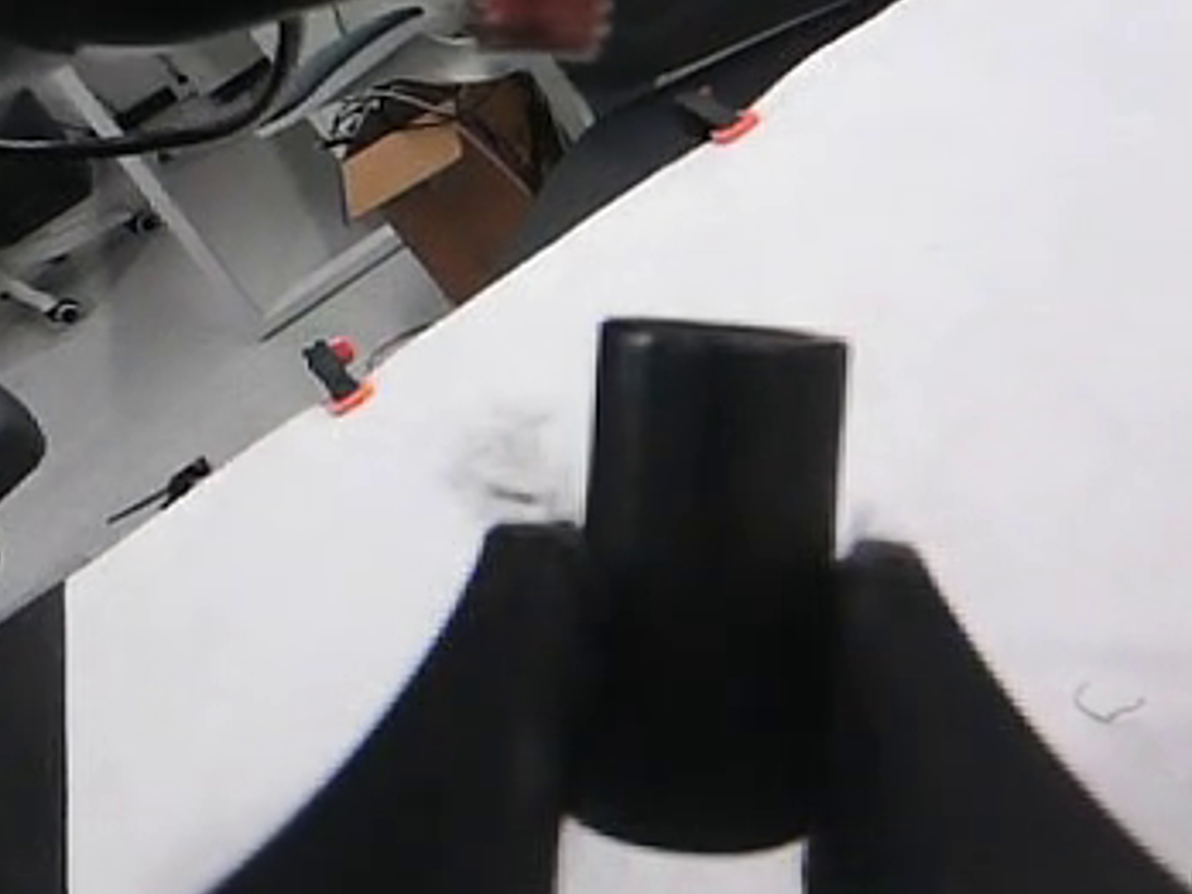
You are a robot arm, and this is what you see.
Looking at the black sleeve, how wide is it? Report lengths in cm.
1.6
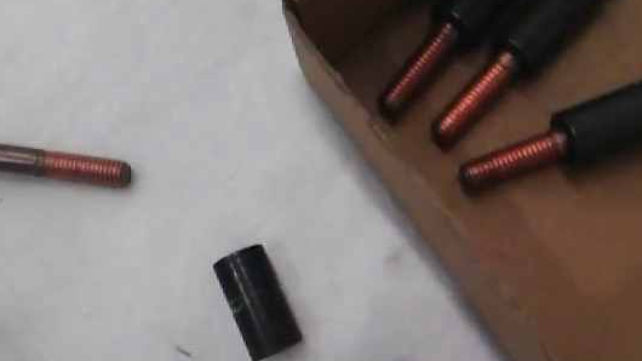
Looking at the sleeve, how wide is it? Report lengths in cm.
1.8
